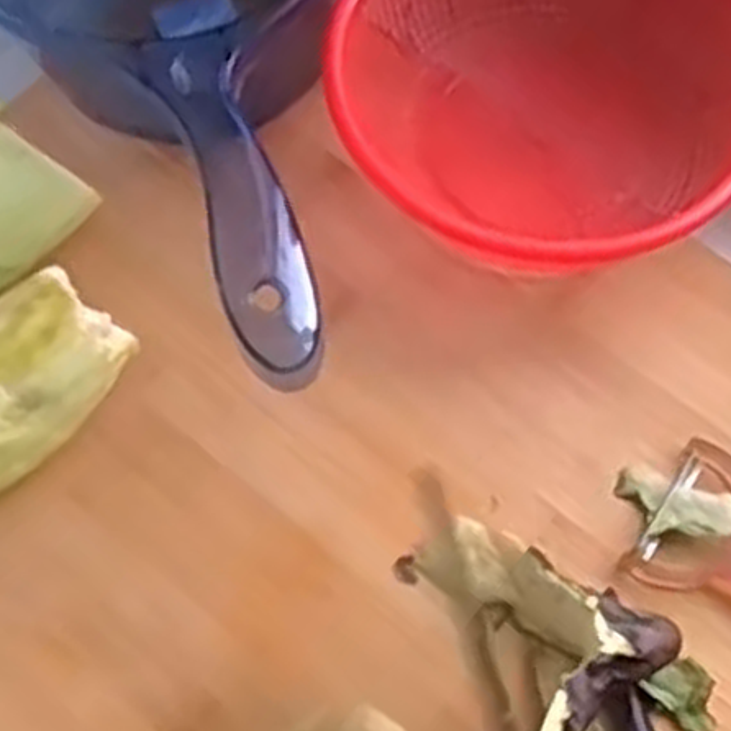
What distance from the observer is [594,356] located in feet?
1.625

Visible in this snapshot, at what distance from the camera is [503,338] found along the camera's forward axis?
0.499m

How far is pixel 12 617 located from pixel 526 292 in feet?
0.783

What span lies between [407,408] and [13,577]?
0.532 feet

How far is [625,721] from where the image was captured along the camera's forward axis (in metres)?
0.418

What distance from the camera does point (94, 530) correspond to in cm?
47.2

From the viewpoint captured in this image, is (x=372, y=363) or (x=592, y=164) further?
(x=592, y=164)

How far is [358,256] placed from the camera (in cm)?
51.0

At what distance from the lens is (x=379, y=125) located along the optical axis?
514 mm

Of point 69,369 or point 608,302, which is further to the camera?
point 608,302

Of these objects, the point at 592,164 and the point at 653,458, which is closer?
the point at 653,458

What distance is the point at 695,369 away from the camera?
19.25 inches

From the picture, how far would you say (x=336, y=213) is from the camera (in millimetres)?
520

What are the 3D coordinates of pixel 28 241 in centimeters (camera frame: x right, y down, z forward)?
(-12.9, -4.7, 48.5)

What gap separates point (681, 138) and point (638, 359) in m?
0.121

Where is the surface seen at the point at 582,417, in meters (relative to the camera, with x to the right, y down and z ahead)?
(0.088, 0.021, 0.483)

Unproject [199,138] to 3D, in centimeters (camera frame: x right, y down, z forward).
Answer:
(-5.8, -7.9, 43.9)

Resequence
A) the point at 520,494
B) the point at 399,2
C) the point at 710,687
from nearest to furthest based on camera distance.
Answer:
1. the point at 710,687
2. the point at 520,494
3. the point at 399,2

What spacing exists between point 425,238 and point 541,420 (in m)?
0.093

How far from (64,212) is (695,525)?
0.272 m

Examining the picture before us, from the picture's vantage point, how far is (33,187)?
47.8cm

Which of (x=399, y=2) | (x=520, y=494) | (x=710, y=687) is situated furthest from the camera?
(x=399, y=2)

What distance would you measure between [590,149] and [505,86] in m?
0.049
